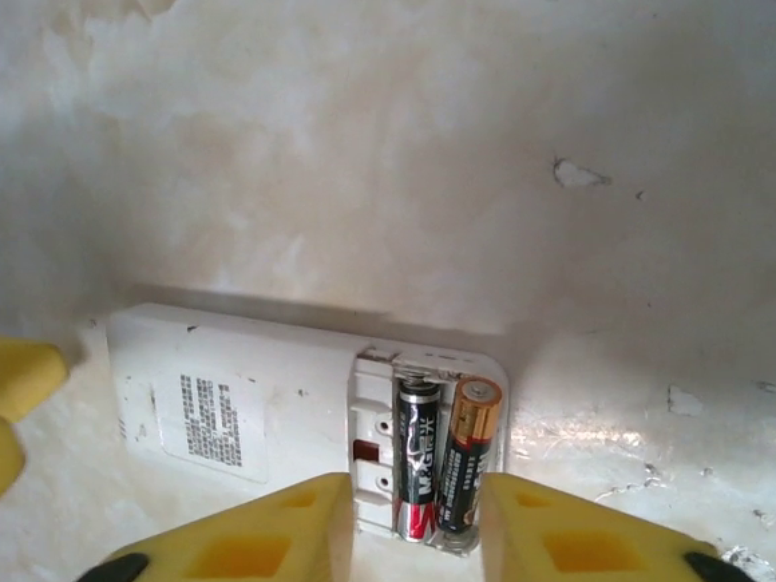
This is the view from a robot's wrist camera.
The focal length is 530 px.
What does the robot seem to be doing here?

It seems to be putting batteries into a remote control or taking them out.

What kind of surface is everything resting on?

It is a pale, glossy, marble-patterned surface with some chips and scuffs.

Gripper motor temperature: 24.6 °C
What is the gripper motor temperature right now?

24.6 °C

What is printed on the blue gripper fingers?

The gripper fingers are yellow, not blue, and no printing can be seen on them.

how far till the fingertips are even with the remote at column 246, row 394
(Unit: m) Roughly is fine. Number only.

0.05

